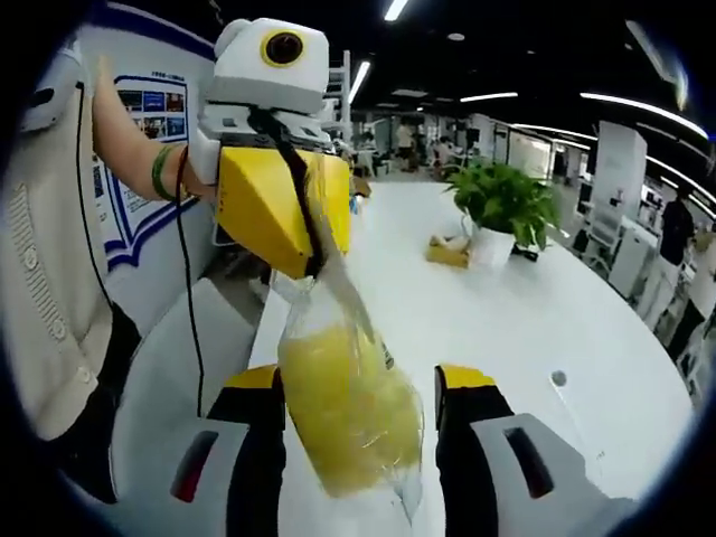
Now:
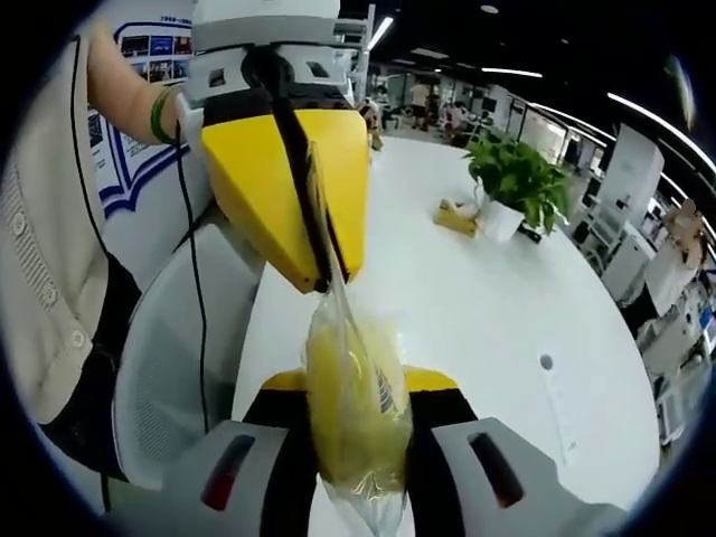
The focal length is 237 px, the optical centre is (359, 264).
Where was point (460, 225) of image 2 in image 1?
[452, 258]
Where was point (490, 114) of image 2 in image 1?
[475, 144]
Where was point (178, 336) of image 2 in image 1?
[176, 381]
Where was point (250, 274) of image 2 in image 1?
[247, 326]
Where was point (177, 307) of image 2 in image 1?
[175, 354]
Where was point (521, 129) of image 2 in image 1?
[508, 153]
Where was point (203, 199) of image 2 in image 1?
[202, 261]
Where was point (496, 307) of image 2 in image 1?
[497, 333]
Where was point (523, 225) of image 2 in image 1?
[516, 247]
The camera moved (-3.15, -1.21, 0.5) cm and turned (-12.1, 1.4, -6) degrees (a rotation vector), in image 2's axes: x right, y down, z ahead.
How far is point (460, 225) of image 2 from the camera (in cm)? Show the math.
Same point in image 1: (452, 258)
Lens distortion: too large to triangulate
Depth ≈ 65.4 cm
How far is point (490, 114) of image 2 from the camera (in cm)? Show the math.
Same point in image 1: (475, 144)
Lens distortion: too large to triangulate
Depth ≈ 408.4 cm
